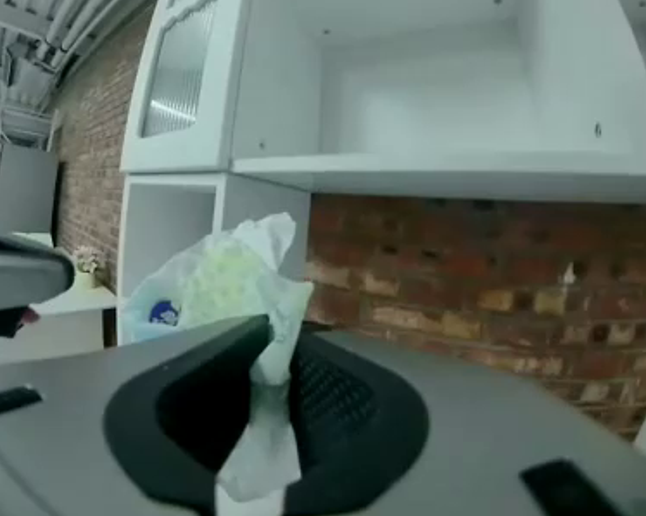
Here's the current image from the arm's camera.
How far away from the viewer does point (111, 11) sit (cm)? Roughly is fine. Say it as you would aloud. Eighty-six centimetres
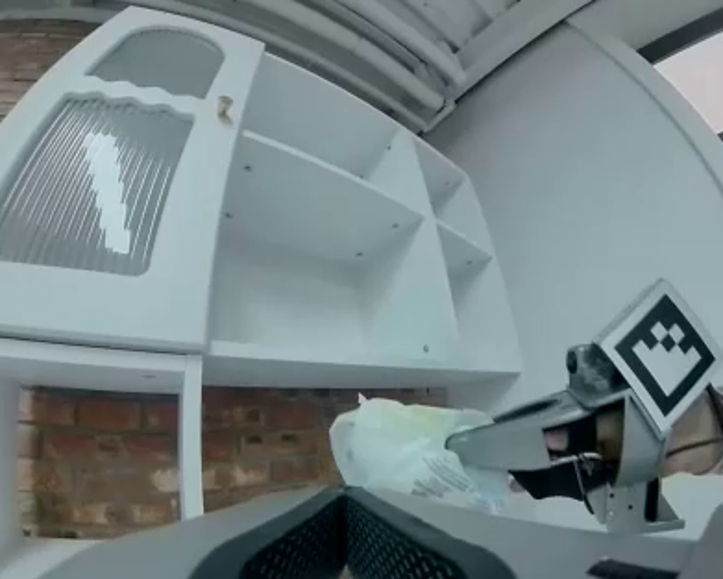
How far away from the viewer does the pack at (394, 441) sit (cm)? Roughly is fine. Say it as you would aloud. Sixteen centimetres
